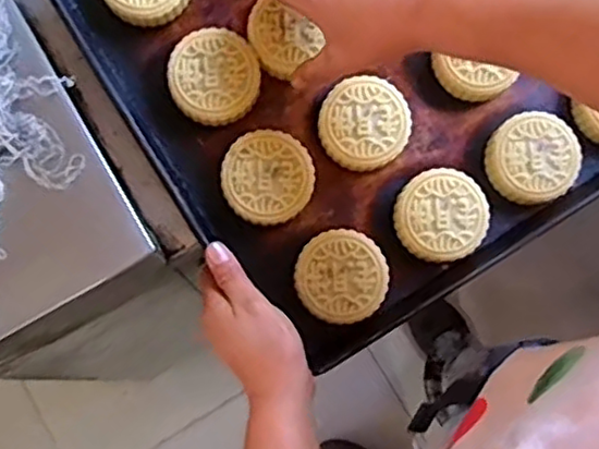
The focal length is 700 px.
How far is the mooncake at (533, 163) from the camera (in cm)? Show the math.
Endpoints: (484, 156), (583, 156)
Actual span ≈ 8.0 cm
Span in the image = 583 - 484 = 99 px
Distance from the camera = focal length * actual span / span in the image = 700 * 8.0 / 99 = 56.6 cm
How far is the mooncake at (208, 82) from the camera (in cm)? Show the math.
Endpoints: (213, 26), (213, 126)
Actual span ≈ 7.8 cm
Span in the image = 126 - 26 = 100 px
Distance from the camera = focal length * actual span / span in the image = 700 * 7.8 / 100 = 54.6 cm
